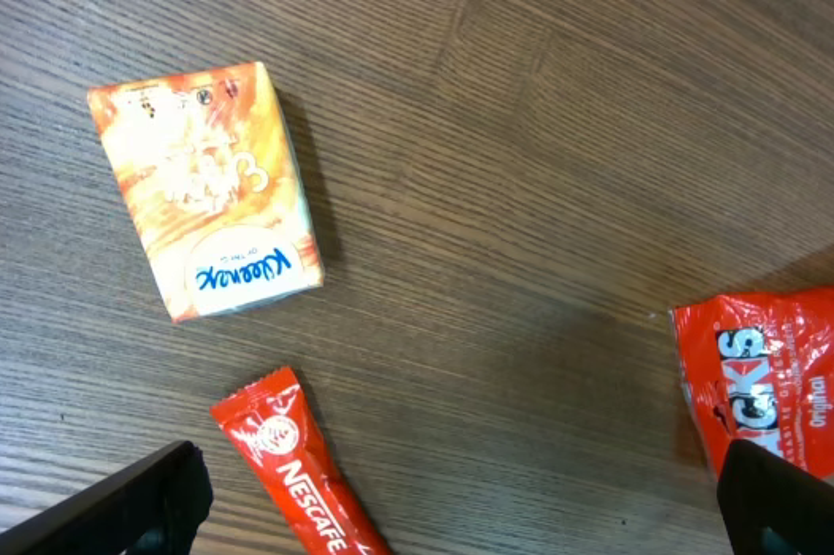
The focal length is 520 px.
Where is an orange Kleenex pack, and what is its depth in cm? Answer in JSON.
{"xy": [189, 127], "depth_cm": 15.6}
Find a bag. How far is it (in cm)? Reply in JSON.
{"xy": [823, 363], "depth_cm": 22.8}
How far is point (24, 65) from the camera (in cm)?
16.4
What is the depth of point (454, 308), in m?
0.217
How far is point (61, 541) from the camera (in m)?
0.063
